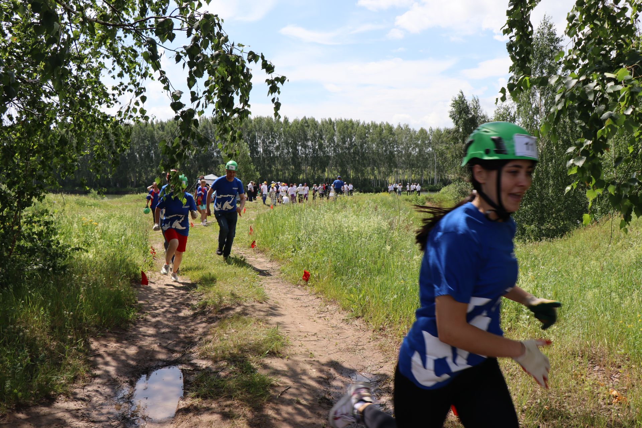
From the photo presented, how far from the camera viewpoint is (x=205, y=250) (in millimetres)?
10898

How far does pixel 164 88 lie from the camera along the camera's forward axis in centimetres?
458

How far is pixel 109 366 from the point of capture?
448 cm

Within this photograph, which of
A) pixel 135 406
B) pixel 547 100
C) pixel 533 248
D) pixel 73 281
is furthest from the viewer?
pixel 547 100

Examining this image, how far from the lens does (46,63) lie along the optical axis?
3176 millimetres

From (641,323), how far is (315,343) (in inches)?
133

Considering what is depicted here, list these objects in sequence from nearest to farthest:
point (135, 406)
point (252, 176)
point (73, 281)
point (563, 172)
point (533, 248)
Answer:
1. point (135, 406)
2. point (73, 281)
3. point (533, 248)
4. point (563, 172)
5. point (252, 176)

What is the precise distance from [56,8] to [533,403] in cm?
545

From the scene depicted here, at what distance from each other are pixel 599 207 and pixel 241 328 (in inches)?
166

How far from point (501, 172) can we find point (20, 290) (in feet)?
17.8

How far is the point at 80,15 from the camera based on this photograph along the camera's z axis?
4012 mm

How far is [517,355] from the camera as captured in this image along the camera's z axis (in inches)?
71.9

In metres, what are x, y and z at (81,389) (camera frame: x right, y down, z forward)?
(-2.12, 1.56, 3.97)

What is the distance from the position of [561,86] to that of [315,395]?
322 centimetres

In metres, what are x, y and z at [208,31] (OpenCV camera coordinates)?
(-1.02, -1.66, 4.08)

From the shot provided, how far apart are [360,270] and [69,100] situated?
4.71 metres

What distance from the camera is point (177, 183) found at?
507 cm

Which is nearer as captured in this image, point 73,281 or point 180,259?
point 73,281

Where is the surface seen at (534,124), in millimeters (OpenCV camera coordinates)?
(12949, -5445, 27188)

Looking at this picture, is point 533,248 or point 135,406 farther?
point 533,248

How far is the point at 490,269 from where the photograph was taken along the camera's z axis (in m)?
1.82

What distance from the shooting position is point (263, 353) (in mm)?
4738

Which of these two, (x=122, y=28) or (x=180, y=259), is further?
(x=180, y=259)
